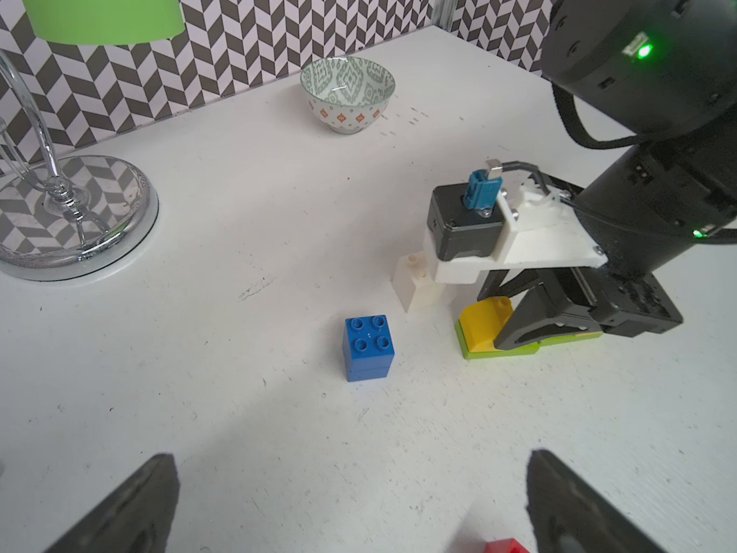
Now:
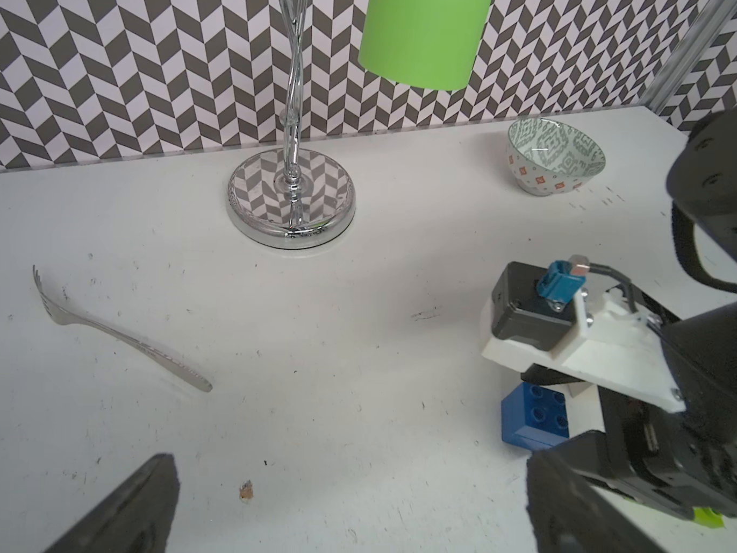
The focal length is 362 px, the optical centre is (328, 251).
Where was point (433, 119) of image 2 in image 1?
[236, 85]
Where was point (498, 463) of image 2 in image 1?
[347, 405]
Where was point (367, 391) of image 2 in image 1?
[201, 393]
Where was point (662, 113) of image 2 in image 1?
[452, 28]
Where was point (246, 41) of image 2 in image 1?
out of view
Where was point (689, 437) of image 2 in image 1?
moved
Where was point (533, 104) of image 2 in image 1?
[332, 46]
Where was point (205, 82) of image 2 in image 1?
out of view
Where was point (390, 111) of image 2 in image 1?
[182, 87]
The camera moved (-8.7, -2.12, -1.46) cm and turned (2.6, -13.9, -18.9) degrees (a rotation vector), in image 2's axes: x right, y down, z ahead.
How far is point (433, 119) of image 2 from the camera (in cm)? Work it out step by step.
Same point in image 1: (236, 85)
Lens distortion: small, but non-square pixels can throw off triangulation
Depth ≈ 54.2 cm
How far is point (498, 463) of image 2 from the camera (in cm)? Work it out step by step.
Same point in image 1: (347, 405)
Lens distortion: small, but non-square pixels can throw off triangulation
Depth ≈ 26.5 cm
